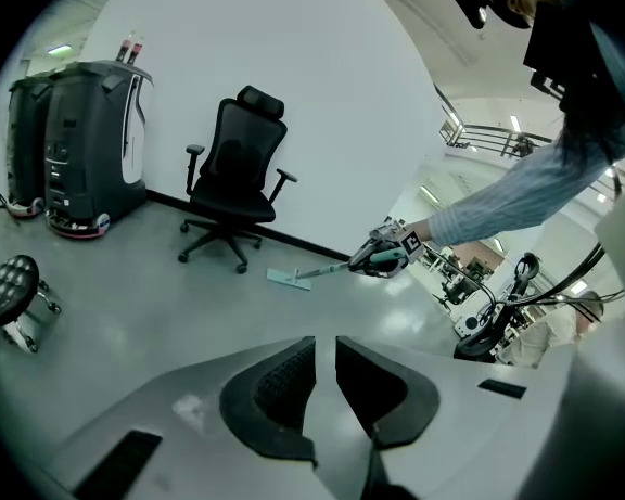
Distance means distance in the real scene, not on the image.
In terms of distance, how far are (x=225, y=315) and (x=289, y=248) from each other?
983 millimetres

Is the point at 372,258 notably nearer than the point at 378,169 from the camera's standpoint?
Yes

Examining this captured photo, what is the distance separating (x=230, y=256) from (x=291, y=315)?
634mm

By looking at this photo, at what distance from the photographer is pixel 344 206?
1.623m

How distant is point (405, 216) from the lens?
15.273 feet

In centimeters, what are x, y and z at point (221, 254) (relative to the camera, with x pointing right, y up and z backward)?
(-67.7, -2.8, -114.7)

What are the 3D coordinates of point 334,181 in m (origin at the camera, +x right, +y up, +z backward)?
(0.203, 0.642, -1.466)

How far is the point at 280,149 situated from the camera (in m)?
1.233

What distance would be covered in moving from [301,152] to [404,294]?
220.5cm

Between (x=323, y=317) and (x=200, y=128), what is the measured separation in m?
1.716

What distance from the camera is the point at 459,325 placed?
1692 mm

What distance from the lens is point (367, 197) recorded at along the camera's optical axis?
160.9 centimetres

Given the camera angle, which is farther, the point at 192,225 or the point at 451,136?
the point at 451,136

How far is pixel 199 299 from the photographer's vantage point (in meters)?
0.775

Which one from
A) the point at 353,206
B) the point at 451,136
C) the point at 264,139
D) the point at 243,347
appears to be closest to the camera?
the point at 243,347

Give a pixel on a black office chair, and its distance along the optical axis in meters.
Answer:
(237, 164), 1.089 meters

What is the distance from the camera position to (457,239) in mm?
300

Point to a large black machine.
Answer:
[75, 132]

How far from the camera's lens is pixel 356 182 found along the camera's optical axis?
1503mm
